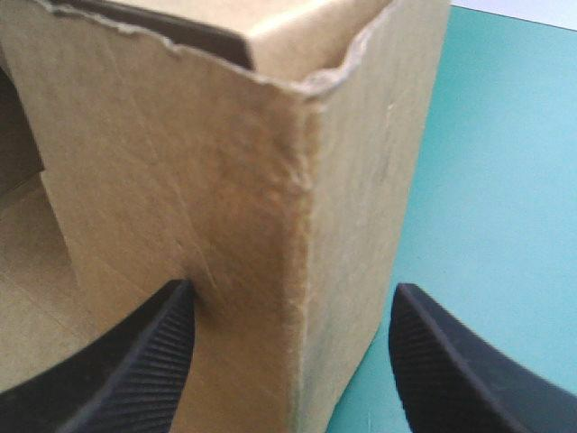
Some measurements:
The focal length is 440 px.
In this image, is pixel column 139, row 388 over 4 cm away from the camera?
yes
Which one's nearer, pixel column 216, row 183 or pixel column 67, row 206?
pixel column 216, row 183
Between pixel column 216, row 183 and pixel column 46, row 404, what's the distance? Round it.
approximately 5 cm
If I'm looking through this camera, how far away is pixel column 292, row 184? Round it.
approximately 8 cm
